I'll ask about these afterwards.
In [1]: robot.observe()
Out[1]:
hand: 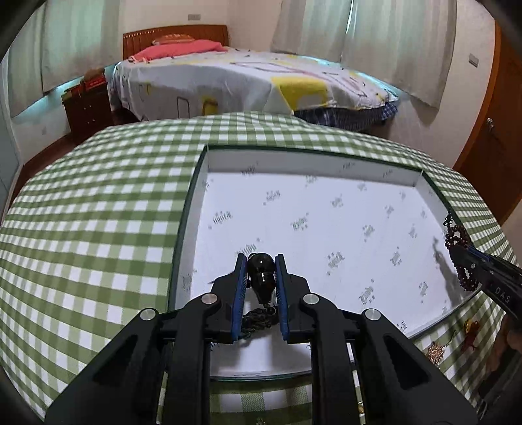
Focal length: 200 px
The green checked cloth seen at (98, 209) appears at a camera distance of 0.17 m.
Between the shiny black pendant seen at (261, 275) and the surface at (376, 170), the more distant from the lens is the surface at (376, 170).
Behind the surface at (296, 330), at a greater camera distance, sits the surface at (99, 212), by 0.11 m.
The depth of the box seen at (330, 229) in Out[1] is 0.19 m.
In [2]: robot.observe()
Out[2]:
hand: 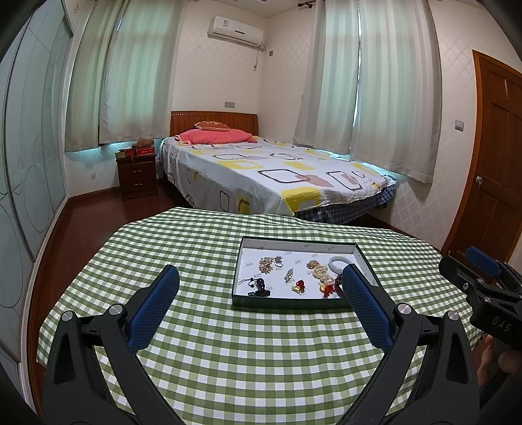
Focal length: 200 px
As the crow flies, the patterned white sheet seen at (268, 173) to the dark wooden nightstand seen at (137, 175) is 1.63 m.
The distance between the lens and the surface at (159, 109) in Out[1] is 0.79 m.
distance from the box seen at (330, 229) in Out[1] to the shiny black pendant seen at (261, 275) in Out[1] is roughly 0.10 m
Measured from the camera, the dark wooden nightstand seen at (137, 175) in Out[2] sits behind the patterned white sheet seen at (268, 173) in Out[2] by 0.85 m.
